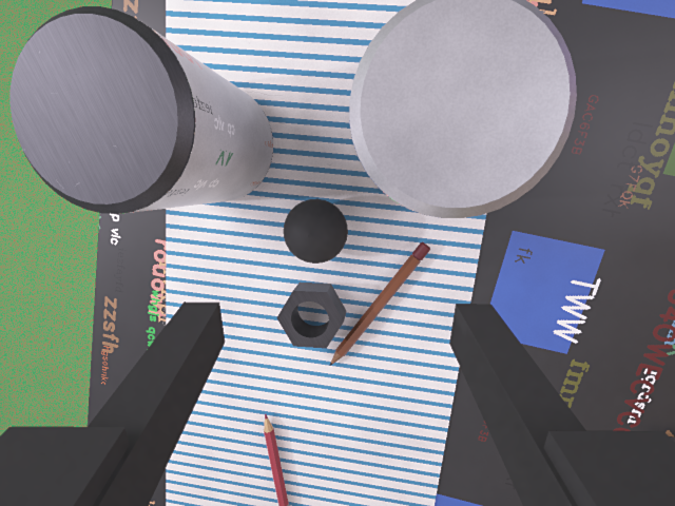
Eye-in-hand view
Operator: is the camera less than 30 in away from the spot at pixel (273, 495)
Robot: yes
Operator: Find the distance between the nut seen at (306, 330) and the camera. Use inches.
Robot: 9.6 in
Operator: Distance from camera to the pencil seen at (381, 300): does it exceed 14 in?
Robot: no
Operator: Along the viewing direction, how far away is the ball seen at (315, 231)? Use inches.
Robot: 8.0 in
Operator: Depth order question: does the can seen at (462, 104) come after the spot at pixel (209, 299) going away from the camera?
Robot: no
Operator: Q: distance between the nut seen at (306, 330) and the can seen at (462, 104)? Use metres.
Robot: 0.175 m
